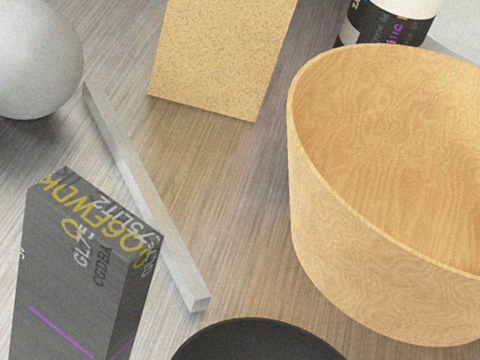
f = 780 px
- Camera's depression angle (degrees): 40°
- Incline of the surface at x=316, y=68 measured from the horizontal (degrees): 72°
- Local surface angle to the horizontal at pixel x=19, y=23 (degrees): 23°
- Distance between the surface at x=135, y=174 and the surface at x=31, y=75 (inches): 2.9in
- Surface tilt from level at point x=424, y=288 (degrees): 72°
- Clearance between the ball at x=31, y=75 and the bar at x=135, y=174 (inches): 0.5in
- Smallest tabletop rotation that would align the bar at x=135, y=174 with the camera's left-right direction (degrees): 64°
